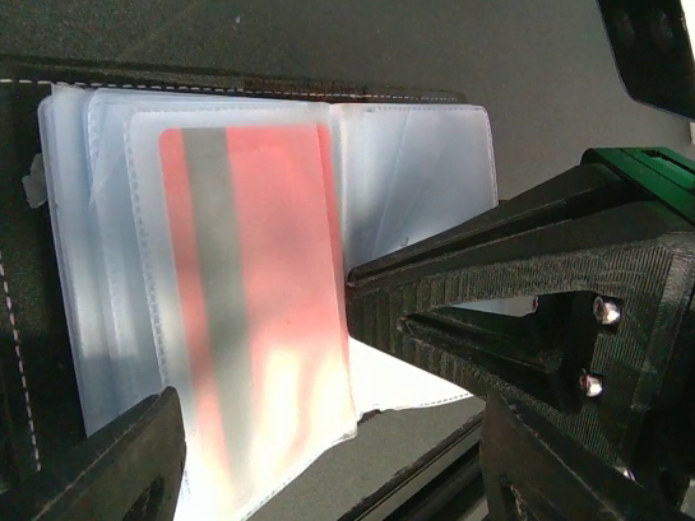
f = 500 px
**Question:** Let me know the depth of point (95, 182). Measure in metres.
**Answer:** 0.087

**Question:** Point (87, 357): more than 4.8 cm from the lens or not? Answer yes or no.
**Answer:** Yes.

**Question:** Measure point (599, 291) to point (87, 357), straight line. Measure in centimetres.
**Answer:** 10.5

